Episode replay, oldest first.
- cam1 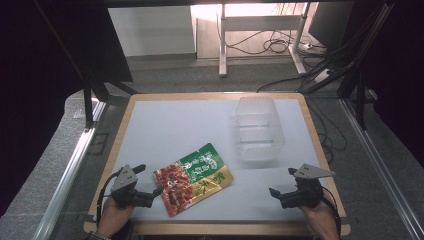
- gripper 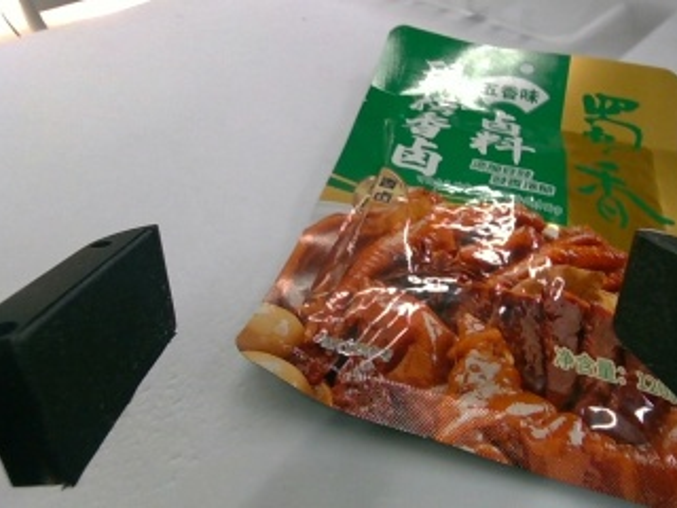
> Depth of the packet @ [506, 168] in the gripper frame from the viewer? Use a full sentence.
The packet @ [506, 168] in the gripper frame sits 200 millimetres from the camera.
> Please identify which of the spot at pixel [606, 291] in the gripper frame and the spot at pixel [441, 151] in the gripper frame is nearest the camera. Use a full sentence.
Looking at the spot at pixel [606, 291] in the gripper frame and the spot at pixel [441, 151] in the gripper frame, the camera sits closer to the spot at pixel [606, 291] in the gripper frame.
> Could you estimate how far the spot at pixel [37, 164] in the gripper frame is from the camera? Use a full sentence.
The spot at pixel [37, 164] in the gripper frame sits 246 millimetres from the camera.
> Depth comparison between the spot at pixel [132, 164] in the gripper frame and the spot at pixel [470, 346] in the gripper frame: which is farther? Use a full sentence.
Looking at the spot at pixel [132, 164] in the gripper frame and the spot at pixel [470, 346] in the gripper frame, the one further back is the spot at pixel [132, 164] in the gripper frame.
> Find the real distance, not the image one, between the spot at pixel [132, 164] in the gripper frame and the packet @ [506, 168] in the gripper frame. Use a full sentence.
distance from the spot at pixel [132, 164] in the gripper frame to the packet @ [506, 168] in the gripper frame is roughly 187 millimetres
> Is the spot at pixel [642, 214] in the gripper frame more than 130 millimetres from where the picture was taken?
Yes
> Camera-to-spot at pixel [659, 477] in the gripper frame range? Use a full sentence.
From the lens, the spot at pixel [659, 477] in the gripper frame is about 124 millimetres away.
